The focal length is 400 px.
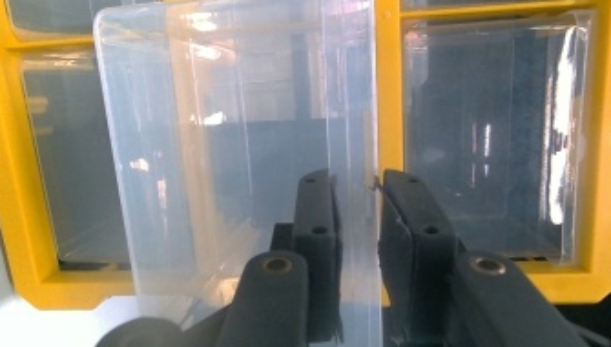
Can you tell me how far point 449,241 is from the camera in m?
0.074

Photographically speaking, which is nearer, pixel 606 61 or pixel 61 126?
pixel 606 61

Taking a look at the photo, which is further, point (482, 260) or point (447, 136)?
point (447, 136)

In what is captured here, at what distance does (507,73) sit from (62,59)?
217 millimetres

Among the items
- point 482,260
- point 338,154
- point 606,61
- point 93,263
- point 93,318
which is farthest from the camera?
point 93,318

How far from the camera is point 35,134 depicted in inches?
8.37

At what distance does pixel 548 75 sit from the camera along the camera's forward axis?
178 millimetres

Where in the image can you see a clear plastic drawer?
[238,125]

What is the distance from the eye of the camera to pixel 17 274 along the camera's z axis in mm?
214

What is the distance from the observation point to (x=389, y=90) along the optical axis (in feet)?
0.580

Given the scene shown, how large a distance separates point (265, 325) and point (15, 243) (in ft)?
0.696

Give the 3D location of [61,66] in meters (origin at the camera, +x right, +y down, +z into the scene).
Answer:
(-0.123, -0.054, 0.205)

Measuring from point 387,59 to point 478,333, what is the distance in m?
0.138

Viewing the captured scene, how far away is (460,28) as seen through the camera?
0.589 feet

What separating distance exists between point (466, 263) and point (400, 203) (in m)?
0.021

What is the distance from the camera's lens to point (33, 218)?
212 millimetres

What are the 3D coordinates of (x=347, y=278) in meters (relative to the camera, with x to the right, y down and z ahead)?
(0.010, 0.026, 0.097)

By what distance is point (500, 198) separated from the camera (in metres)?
0.195
